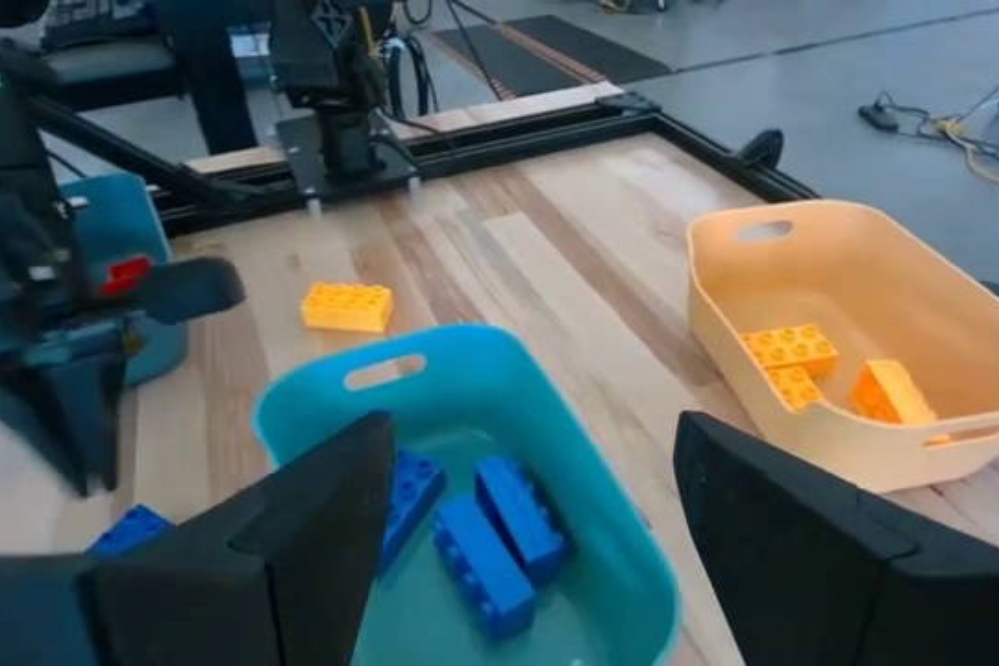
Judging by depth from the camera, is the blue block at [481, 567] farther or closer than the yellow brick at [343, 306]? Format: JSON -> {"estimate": "closer"}
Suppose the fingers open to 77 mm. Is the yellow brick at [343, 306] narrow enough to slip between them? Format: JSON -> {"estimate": true}
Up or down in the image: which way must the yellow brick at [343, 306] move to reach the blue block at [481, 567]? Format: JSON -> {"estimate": "down"}
